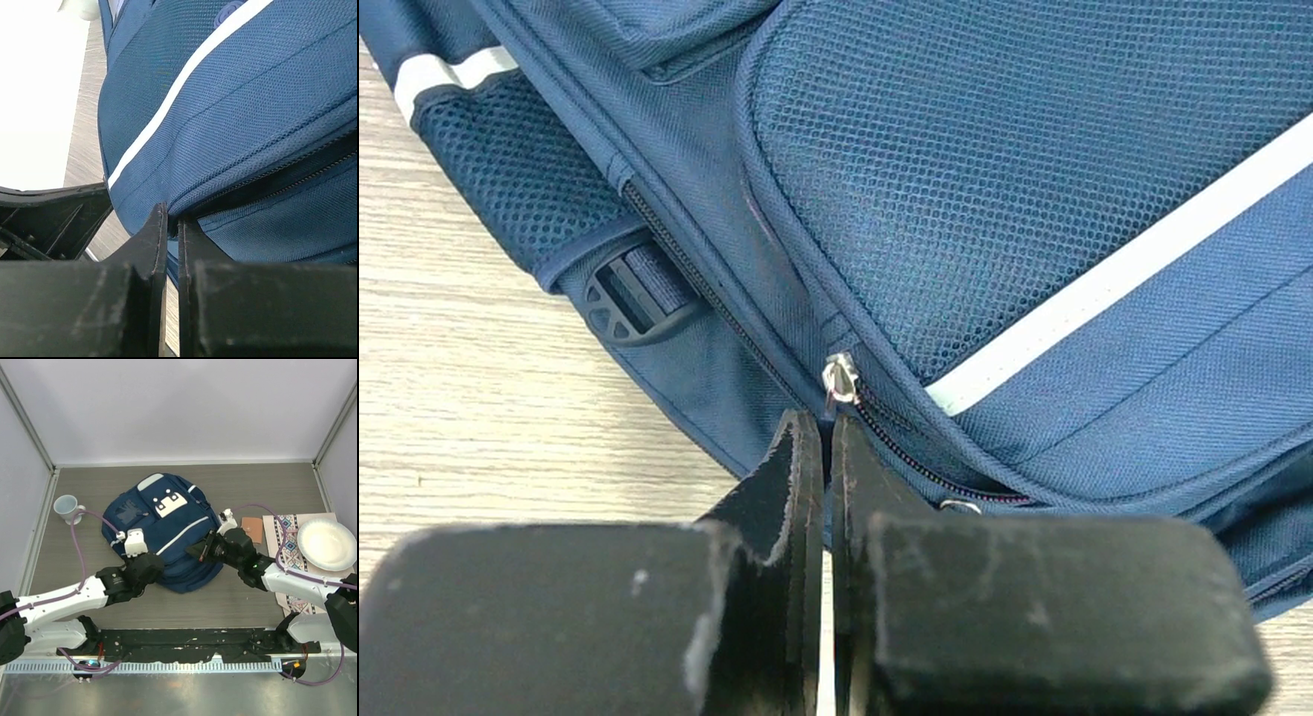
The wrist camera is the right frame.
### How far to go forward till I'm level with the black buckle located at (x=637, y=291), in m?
0.060 metres.

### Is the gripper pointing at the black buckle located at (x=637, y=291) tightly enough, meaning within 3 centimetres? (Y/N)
N.

